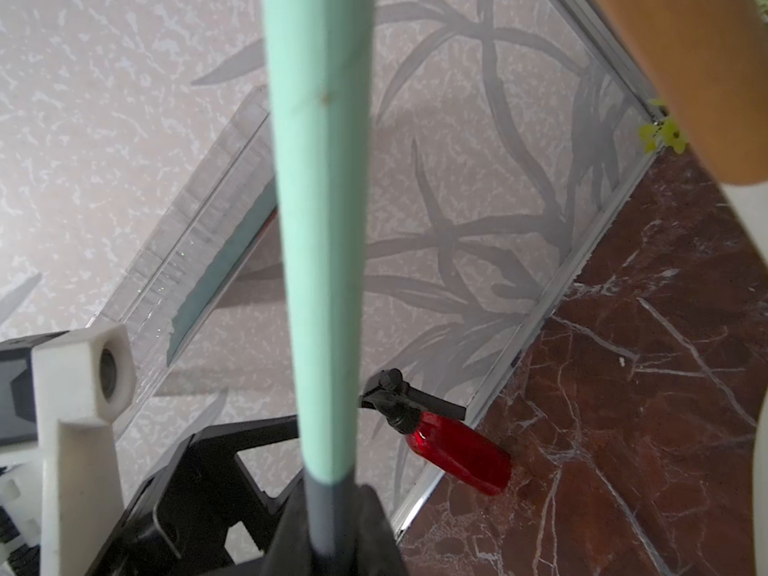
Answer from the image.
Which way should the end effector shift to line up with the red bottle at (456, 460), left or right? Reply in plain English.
The lateral correction needed for the red bottle at (456, 460) is to the right.

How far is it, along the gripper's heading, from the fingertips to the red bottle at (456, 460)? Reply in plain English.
The fingertips would come level with the red bottle at (456, 460) after a forward move of 21.3 centimetres.

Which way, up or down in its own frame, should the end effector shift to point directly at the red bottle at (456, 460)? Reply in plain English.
To aim directly at the red bottle at (456, 460), the end effector must shift, in its own frame, down.

